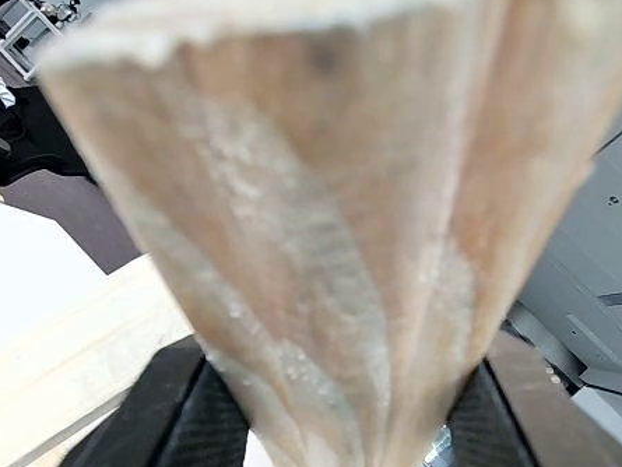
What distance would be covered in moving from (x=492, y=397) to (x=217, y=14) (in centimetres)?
5.8

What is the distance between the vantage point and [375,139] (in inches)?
1.86

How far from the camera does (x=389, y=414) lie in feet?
0.222

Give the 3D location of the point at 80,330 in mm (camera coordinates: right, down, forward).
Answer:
(-77, 33, 144)

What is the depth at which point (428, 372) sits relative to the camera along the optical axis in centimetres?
6.4

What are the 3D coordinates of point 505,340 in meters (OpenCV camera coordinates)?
(0.033, 0.018, 0.067)

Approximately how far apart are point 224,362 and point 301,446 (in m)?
0.025

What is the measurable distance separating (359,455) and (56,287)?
585 millimetres

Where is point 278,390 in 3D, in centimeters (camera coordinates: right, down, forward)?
(-0.5, 2.6, 6.7)

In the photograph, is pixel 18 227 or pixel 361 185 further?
pixel 18 227

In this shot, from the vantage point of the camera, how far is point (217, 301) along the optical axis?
0.195ft

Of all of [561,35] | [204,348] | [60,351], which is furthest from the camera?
[60,351]

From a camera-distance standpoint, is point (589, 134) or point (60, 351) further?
point (60, 351)

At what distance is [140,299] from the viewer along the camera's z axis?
147 millimetres

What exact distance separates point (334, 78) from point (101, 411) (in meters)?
0.135

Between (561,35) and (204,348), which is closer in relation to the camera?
(561,35)

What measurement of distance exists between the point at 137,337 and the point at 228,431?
3.21 inches

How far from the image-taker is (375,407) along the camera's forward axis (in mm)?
66

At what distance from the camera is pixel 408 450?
0.260ft

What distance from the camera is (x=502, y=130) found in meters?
0.048

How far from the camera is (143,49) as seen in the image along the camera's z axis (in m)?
0.046

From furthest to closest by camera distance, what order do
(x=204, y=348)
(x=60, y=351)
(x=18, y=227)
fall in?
(x=18, y=227)
(x=60, y=351)
(x=204, y=348)
